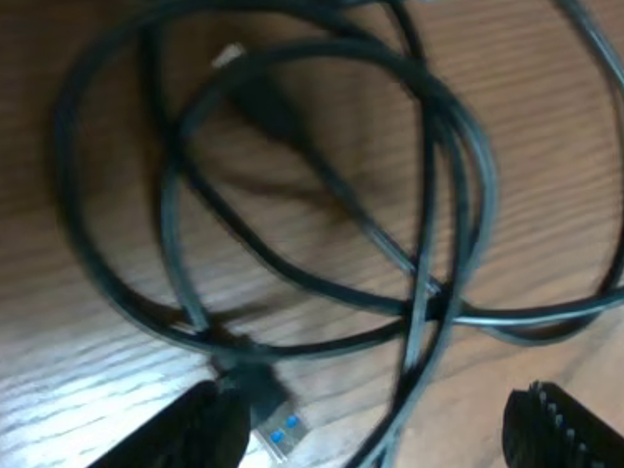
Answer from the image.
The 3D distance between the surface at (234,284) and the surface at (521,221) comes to 0.105m.
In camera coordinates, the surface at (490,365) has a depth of 0.192m.
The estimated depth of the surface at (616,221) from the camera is 0.207m.
